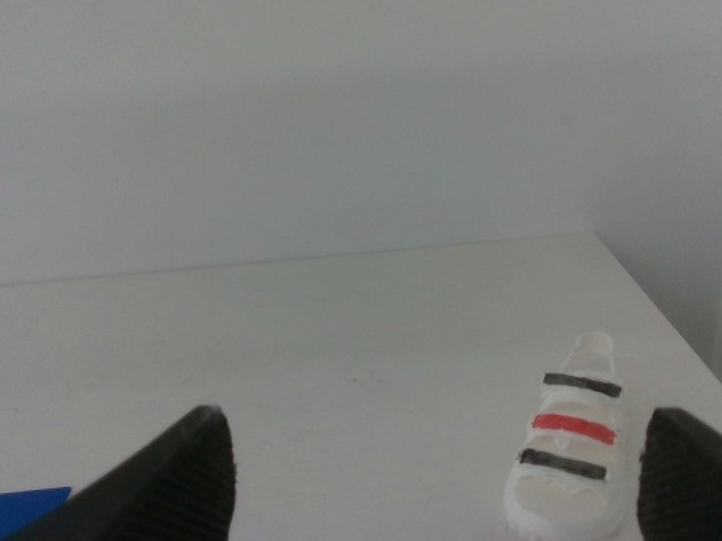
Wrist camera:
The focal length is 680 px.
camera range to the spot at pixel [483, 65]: 0.60 meters
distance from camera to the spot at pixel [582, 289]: 0.55 meters
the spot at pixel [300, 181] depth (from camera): 0.64 meters
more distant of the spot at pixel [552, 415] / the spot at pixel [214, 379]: the spot at pixel [214, 379]
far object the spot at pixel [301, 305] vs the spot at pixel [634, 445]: the spot at pixel [301, 305]
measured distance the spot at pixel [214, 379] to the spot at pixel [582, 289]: 0.30 meters
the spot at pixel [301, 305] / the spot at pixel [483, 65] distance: 0.27 meters
